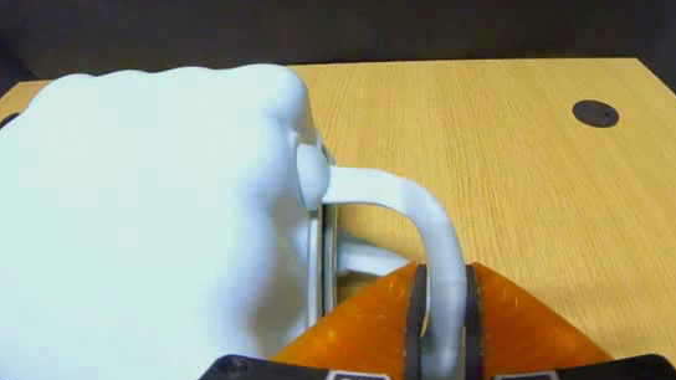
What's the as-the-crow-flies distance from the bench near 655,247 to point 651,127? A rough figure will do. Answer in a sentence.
I get 173 millimetres.

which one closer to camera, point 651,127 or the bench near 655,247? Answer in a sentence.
The bench near 655,247 is nearer.

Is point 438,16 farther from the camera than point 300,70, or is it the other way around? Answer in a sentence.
I think point 300,70.

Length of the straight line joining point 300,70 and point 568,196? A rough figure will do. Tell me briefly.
About 358 millimetres apart.

